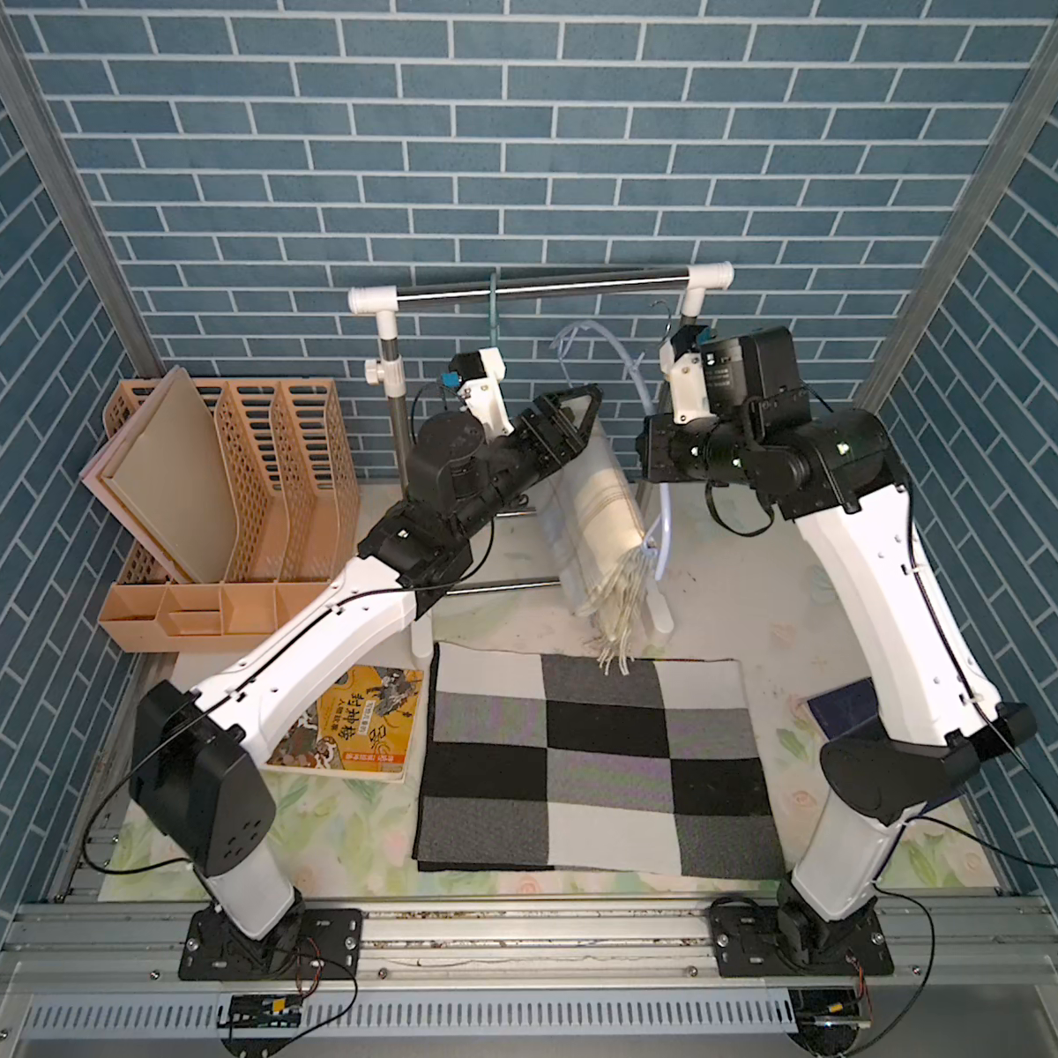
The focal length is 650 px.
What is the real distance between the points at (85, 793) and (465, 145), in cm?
101.1
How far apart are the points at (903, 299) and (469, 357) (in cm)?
76.6
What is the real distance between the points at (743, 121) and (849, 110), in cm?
12.9
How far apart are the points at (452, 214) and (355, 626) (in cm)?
63.6
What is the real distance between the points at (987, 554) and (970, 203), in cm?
46.6
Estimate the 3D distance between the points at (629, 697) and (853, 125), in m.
0.796
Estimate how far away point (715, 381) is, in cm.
52.3
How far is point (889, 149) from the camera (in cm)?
82.9
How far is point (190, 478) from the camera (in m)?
1.002
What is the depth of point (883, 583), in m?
0.451
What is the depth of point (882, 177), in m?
0.855
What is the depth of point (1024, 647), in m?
0.809
